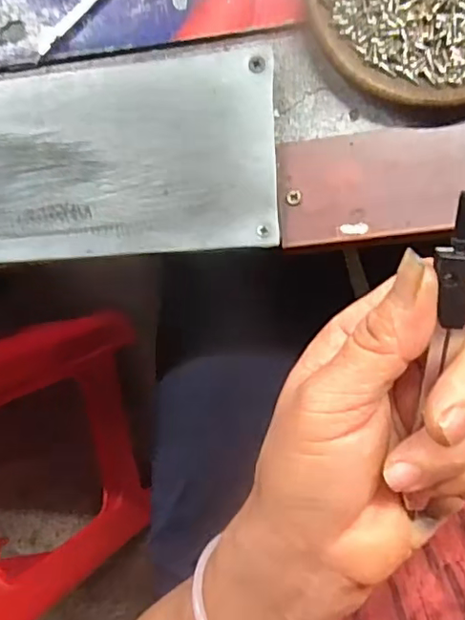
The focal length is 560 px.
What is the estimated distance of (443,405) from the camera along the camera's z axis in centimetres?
17.0

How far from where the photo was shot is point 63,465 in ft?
3.508

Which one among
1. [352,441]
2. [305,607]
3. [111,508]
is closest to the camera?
[352,441]

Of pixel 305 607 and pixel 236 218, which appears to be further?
pixel 236 218

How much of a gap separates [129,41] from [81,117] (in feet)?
0.150

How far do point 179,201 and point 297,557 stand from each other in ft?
0.531

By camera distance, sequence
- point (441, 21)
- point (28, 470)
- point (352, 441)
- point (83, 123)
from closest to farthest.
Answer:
point (352, 441), point (441, 21), point (83, 123), point (28, 470)

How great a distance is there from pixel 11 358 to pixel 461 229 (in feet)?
1.930

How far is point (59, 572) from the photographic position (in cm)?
63.0

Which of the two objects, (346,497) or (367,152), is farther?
(367,152)

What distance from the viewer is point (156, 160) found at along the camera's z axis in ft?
0.881

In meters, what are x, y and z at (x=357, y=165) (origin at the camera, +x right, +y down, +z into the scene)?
(0.059, -0.068, 0.261)

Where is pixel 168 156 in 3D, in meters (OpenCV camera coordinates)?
(-0.031, -0.075, 0.268)

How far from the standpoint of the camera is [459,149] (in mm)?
255

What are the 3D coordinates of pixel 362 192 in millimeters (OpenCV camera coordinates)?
(61, -55, 260)

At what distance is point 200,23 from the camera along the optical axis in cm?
27.0

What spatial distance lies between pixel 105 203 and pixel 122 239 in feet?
0.066

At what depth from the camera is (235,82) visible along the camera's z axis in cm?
26.3

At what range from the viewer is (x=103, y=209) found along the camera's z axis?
27.3 cm

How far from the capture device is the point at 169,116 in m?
0.267

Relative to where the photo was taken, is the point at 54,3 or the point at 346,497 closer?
the point at 346,497

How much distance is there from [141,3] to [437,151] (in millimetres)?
164

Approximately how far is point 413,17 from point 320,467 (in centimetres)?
20.2
